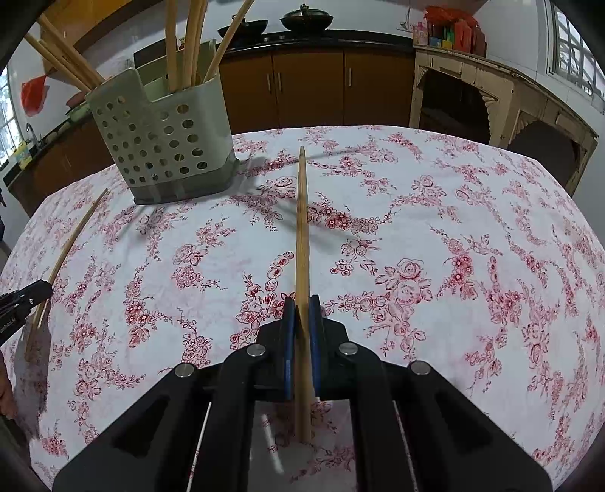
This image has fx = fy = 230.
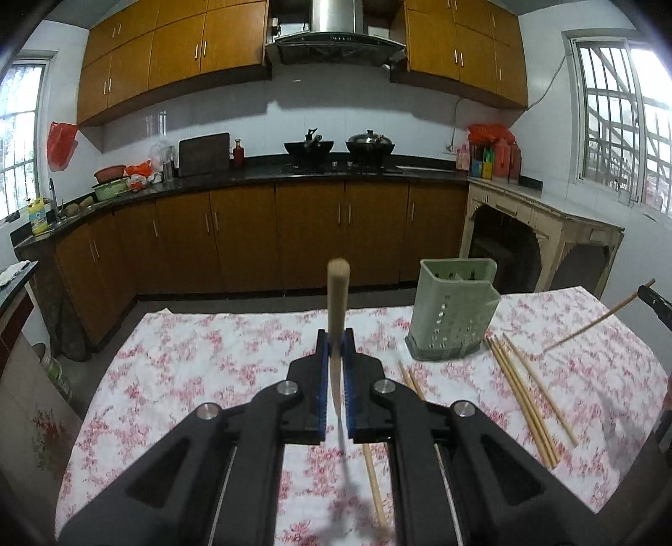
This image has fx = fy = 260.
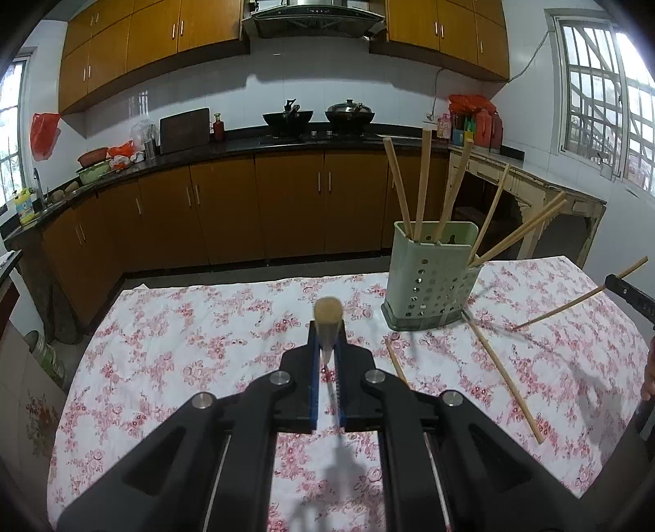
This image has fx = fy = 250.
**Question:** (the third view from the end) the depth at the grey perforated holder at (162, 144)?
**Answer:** 16.4 centimetres

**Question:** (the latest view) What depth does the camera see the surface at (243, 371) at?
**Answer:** 28.6 centimetres

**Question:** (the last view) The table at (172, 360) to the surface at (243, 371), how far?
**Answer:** 10.9 centimetres

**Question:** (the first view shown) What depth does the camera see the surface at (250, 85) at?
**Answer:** 103.6 centimetres

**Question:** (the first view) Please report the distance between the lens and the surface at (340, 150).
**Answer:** 25.3 centimetres

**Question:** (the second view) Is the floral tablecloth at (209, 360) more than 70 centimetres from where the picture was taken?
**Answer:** no

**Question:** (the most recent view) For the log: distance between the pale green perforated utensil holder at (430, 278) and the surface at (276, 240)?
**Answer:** 131.6 centimetres

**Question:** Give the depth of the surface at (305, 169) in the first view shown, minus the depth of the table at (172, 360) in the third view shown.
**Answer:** -6.1 centimetres

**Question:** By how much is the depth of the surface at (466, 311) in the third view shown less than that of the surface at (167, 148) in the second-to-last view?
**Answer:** 113.5 centimetres

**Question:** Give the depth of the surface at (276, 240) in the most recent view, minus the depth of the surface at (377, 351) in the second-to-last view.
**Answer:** 113.5 centimetres

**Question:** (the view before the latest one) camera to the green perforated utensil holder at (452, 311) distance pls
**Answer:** 32.1 centimetres

